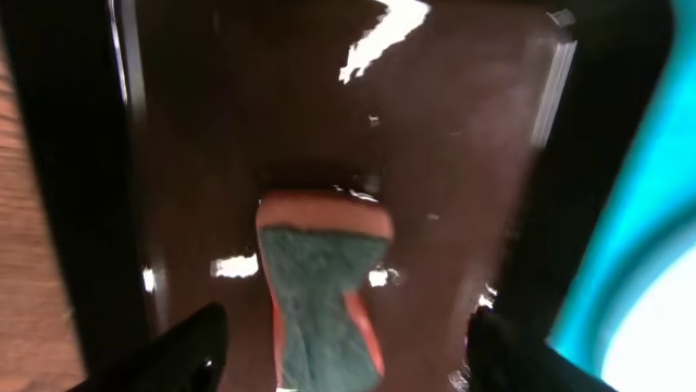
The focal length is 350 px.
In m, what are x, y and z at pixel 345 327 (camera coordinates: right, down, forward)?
(-0.002, 0.057, 0.154)

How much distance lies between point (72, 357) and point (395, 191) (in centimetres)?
18.6

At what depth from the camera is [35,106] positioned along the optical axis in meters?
0.097

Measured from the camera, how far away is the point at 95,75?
4.63 inches

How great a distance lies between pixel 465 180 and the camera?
158mm

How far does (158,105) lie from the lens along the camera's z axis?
135mm

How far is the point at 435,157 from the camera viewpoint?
6.02 inches

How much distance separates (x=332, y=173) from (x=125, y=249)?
9.3 centimetres

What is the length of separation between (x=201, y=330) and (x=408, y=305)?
0.123 m

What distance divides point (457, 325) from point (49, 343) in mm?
210

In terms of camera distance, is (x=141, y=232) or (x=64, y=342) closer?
(x=141, y=232)

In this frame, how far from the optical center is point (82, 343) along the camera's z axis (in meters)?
0.125

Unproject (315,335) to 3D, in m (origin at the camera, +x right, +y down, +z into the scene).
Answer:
(-0.014, 0.060, 0.151)

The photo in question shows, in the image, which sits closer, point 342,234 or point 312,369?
point 342,234

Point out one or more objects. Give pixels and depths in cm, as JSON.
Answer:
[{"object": "sponge", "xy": [321, 277], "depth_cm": 14.0}]

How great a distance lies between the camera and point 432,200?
0.161 metres

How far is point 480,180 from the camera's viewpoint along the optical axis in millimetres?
159

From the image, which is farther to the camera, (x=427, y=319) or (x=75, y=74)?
(x=427, y=319)
